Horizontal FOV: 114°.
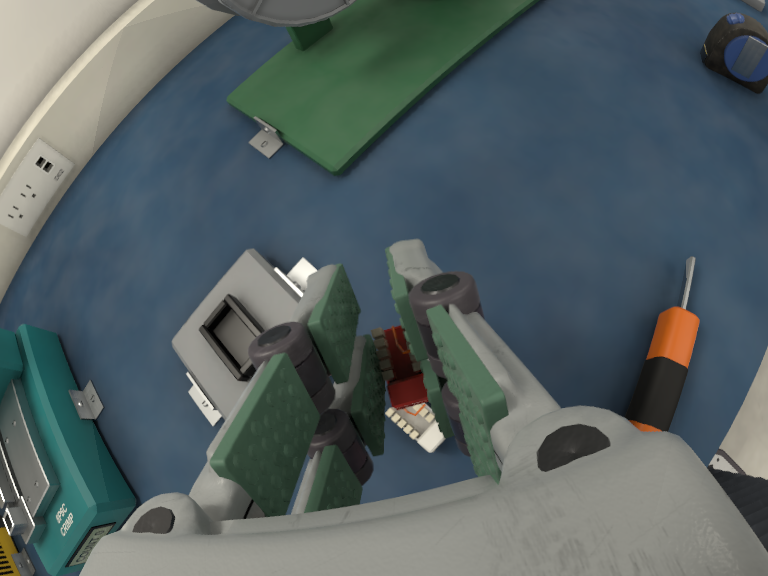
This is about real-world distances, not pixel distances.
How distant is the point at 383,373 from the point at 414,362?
14mm

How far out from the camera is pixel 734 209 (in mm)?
198

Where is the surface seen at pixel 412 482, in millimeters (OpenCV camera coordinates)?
(16, 110, 199)

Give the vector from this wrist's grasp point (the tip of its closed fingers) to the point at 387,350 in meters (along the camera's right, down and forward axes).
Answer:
(0.000, 0.007, 0.020)

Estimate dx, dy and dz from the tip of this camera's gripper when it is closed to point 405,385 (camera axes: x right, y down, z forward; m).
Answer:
(0.007, 0.020, 0.013)

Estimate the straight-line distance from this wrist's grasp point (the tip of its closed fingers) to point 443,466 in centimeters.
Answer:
11.3

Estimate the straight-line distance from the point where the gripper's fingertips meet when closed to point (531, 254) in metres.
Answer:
0.14

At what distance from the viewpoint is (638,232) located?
8.32 inches

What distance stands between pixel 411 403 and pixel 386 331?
3.1 cm

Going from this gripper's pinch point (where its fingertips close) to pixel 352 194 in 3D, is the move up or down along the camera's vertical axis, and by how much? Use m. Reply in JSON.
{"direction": "up", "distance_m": 0.081}

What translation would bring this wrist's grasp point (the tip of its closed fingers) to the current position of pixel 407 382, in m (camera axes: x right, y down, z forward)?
(0.008, 0.019, 0.014)

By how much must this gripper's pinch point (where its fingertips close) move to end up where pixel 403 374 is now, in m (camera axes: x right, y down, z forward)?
(0.007, 0.017, 0.021)

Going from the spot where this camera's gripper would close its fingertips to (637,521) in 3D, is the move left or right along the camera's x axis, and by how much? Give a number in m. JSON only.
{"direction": "right", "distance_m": 0.020}

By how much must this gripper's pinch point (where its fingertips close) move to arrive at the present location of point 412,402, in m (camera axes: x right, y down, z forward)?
(0.010, 0.026, 0.012)

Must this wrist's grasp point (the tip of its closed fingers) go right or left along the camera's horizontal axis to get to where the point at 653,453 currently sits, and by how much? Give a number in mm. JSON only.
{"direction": "right", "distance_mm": 25}

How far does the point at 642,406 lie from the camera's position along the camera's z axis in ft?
0.54

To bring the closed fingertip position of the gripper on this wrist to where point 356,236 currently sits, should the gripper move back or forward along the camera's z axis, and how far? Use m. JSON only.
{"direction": "forward", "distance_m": 0.121}

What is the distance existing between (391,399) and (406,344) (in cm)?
2.3

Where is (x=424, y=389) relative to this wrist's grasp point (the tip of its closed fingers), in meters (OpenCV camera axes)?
(0.014, 0.021, 0.012)

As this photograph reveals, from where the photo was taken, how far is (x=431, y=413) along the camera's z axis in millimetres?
191
